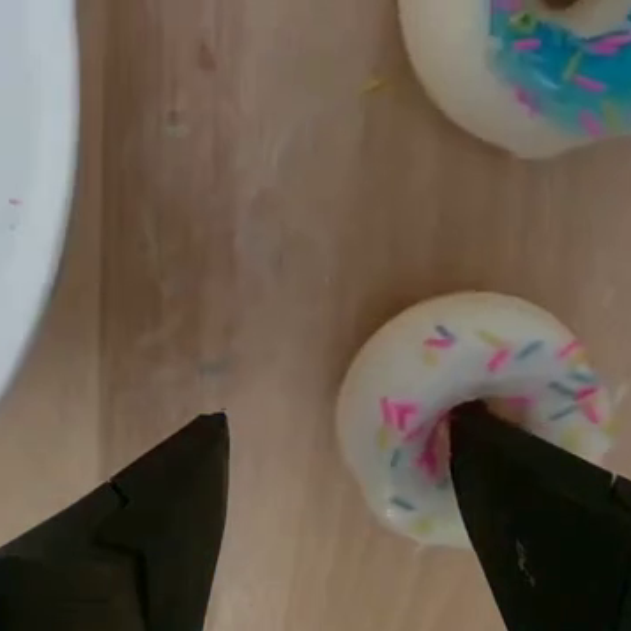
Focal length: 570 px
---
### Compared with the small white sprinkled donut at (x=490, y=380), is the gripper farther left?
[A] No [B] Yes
[B] Yes

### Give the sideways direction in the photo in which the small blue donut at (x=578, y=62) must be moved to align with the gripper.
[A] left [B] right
[A] left

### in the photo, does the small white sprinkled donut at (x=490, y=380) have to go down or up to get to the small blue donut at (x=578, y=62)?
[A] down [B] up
[B] up

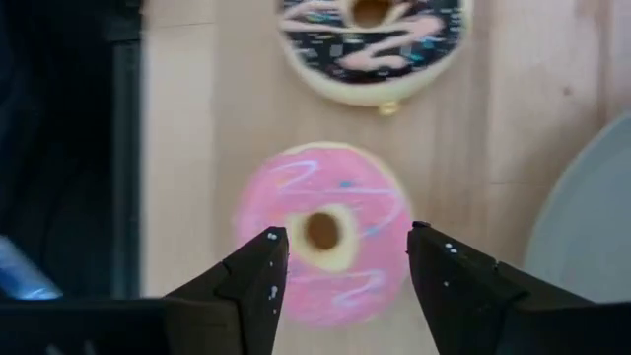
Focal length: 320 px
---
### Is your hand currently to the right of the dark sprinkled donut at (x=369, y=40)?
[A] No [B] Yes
[A] No

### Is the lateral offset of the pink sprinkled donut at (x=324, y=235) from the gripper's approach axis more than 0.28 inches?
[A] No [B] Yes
[B] Yes

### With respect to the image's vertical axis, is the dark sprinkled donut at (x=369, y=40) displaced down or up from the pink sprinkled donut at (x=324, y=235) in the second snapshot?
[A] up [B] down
[A] up

